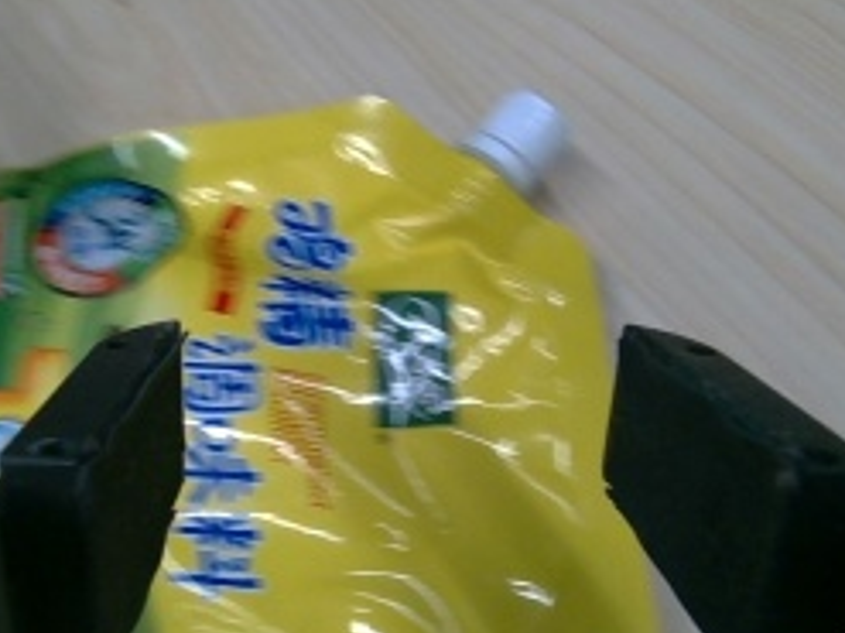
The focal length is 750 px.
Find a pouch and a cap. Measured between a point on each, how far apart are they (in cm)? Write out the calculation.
Pouch: pixel (336, 354), depth ≈ 17.4 cm
Cap: pixel (518, 128), depth ≈ 20.5 cm
Offset across the image ≈ 7.9 cm
Depth offset = 20.5 − 17.4 = 3.1 cm
Total distance = √(offset across the image² + depth offset²) = √(7.9² + 3.1²) = 8.5 cm
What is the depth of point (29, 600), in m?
0.070
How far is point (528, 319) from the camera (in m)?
0.179
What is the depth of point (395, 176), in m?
0.194
